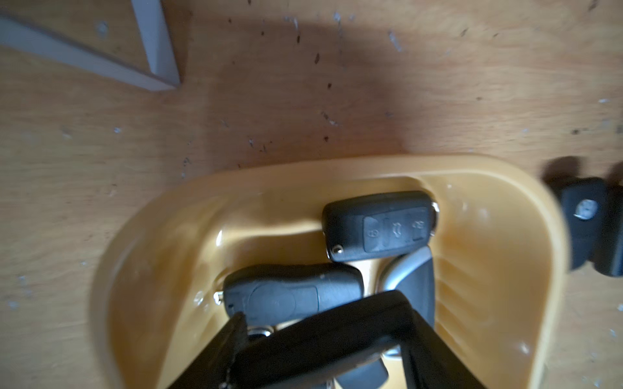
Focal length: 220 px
Quick one: is the black car key @ (384,224) under 0.014 m wide? Yes or no?
Answer:
No
The black car key @ (384,224) length? A rough figure will do.
Answer:
0.07 m
Distance of the fob @ (277,293) from the lens? A rough figure will do.
Answer:
0.12 m
